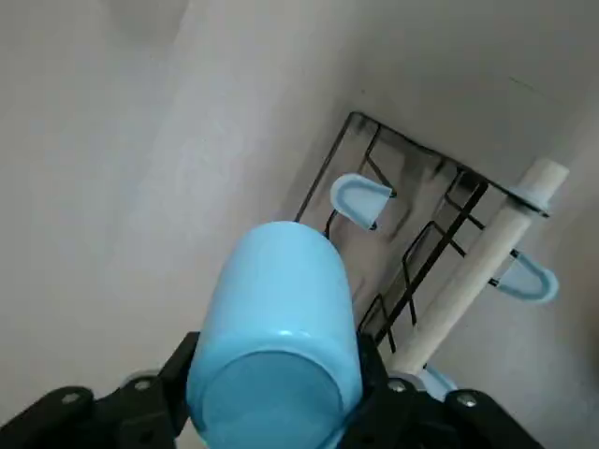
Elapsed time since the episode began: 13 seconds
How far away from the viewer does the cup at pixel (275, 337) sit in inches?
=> 4.2 inches
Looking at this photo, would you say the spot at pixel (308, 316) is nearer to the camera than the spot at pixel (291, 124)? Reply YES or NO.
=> YES
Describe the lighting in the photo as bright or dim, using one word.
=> dim
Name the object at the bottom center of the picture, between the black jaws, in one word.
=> cup
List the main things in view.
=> blue cup, black wire rack, gripper, white surface
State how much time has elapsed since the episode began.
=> 13 seconds
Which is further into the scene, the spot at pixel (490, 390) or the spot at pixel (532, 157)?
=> the spot at pixel (490, 390)
